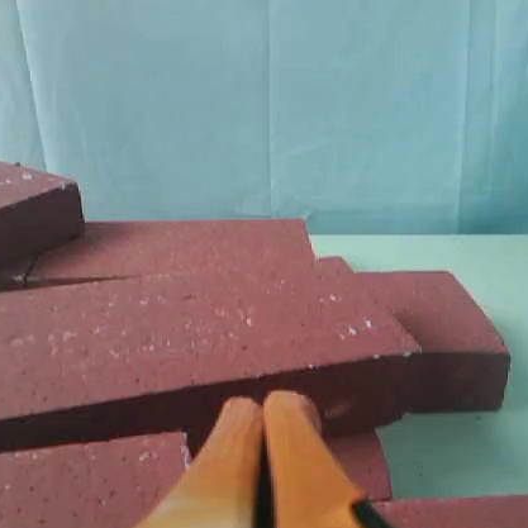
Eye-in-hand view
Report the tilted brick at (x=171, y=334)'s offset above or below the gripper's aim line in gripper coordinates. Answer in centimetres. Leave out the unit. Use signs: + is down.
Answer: 7.6
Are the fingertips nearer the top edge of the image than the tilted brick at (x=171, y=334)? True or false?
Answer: False
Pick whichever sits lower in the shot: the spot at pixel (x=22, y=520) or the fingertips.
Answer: The spot at pixel (x=22, y=520)
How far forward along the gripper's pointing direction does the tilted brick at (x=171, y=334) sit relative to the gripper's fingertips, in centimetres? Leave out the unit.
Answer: 21.0
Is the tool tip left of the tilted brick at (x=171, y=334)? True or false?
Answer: False
